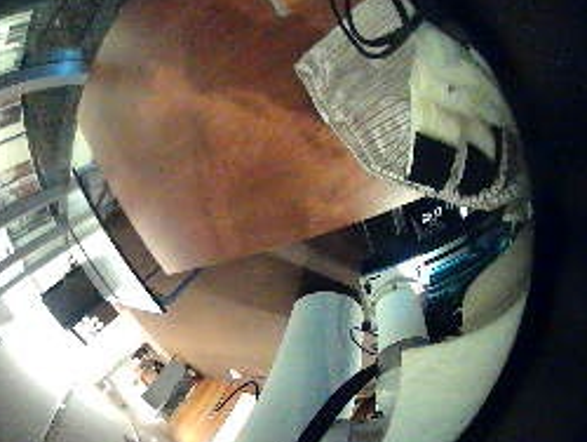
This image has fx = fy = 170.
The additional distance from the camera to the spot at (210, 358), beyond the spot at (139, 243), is 1.0 m.
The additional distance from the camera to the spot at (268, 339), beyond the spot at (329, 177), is 1.5 m.
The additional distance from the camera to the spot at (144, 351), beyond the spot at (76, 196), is 3.8 m.
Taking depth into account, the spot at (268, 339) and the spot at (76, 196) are 2.1 m apart.
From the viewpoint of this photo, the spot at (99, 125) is 0.2 m away.
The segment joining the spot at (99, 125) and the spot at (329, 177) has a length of 0.5 m.
